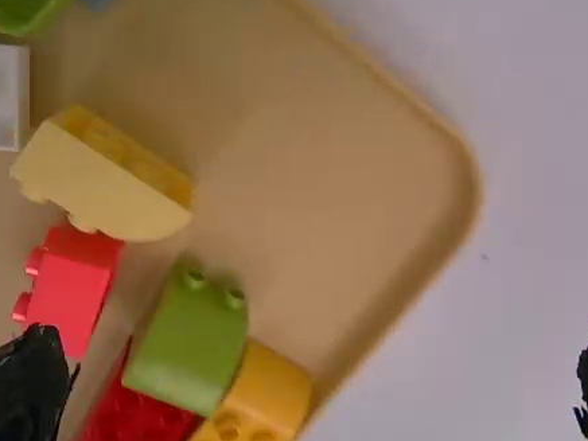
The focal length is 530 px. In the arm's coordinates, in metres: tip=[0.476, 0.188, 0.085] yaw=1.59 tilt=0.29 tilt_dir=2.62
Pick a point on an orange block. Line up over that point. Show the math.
Orange block: at (246, 418)
Spot straight below the gripper: (277, 205)
Offset right in the picture ≈ -0.014 m
Offset up in the picture ≈ -0.078 m
Picture right, in the arm's axes = (cos(yaw), sin(yaw)) = (cos(1.59), sin(1.59)) = (-0.019, 1.000)
Picture up, in the arm's axes = (-sin(yaw), cos(yaw)) = (-1.000, -0.019)
Move = offset right · picture right + offset up · picture up = -0.014 · (-0.019, 1.000) + (-0.078) · (-1.000, -0.019) = (0.078, -0.013) m
New position = tip + move = (0.476, 0.188) + (0.078, -0.013) = (0.554, 0.175) m
Distance to move = √(0.078² + (-0.013)²) = 0.079 m
Already lined up (within 0.02 m)? 0.079 ≥ 0.02, so no
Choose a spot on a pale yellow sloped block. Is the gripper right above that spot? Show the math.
Pale yellow sloped block: at (105, 175)
Spot straight below the gripper: (277, 205)
Offset right in the picture ≈ -0.053 m
Offset up in the picture ≈ 0.020 m
Picture right, in the arm's axes = (cos(yaw), sin(yaw)) = (cos(1.59), sin(1.59)) = (-0.019, 1.000)
Picture up, in the arm's axes = (-sin(yaw), cos(yaw)) = (-1.000, -0.019)
Move = offset right · picture right + offset up · picture up = -0.053 · (-0.019, 1.000) + 0.020 · (-1.000, -0.019) = (-0.019, -0.053) m
New position = tip + move = (0.476, 0.188) + (-0.019, -0.053) = (0.457, 0.135) m
Distance to move = √((-0.019)² + (-0.053)²) = 0.056 m
Lined up (within 0.02 m)? 0.056 ≥ 0.02, so no
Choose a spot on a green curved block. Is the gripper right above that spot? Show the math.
Green curved block: at (187, 344)
Spot straight below the gripper: (277, 205)
Offset right in the picture ≈ -0.033 m
Offset up in the picture ≈ -0.041 m
Picture right, in the arm's axes = (cos(yaw), sin(yaw)) = (cos(1.59), sin(1.59)) = (-0.019, 1.000)
Picture up, in the arm's axes = (-sin(yaw), cos(yaw)) = (-1.000, -0.019)
Move = offset right · picture right + offset up · picture up = -0.033 · (-0.019, 1.000) + (-0.041) · (-1.000, -0.019) = (0.042, -0.032) m
New position = tip + move = (0.476, 0.188) + (0.042, -0.032) = (0.518, 0.156) m
Distance to move = √(0.042² + (-0.032)²) = 0.053 m
Lined up (within 0.02 m)? 0.053 ≥ 0.02, so no
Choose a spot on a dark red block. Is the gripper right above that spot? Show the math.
Dark red block: at (125, 433)
Spot straight below the gripper: (277, 205)
Offset right in the picture ≈ -0.058 m
Offset up in the picture ≈ -0.079 m
Picture right, in the arm's axes = (cos(yaw), sin(yaw)) = (cos(1.59), sin(1.59)) = (-0.019, 1.000)
Picture up, in the arm's axes = (-sin(yaw), cos(yaw)) = (-1.000, -0.019)
Move = offset right · picture right + offset up · picture up = -0.058 · (-0.019, 1.000) + (-0.079) · (-1.000, -0.019) = (0.080, -0.056) m
New position = tip + move = (0.476, 0.188) + (0.080, -0.056) = (0.556, 0.132) m
Distance to move = √(0.080² + (-0.056)²) = 0.098 m
Lined up (within 0.02 m)? 0.098 ≥ 0.02, so no
